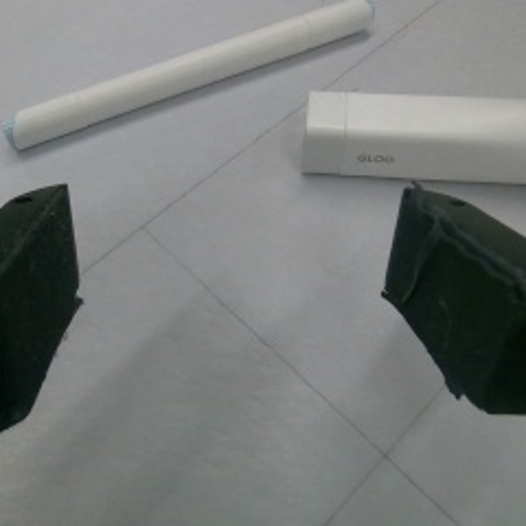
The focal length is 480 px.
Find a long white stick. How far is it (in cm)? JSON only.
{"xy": [187, 69], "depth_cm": 17.4}
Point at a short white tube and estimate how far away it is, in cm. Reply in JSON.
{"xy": [472, 139], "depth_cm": 13.4}
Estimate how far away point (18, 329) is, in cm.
7.8
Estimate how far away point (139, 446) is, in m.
0.118
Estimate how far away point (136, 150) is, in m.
0.168
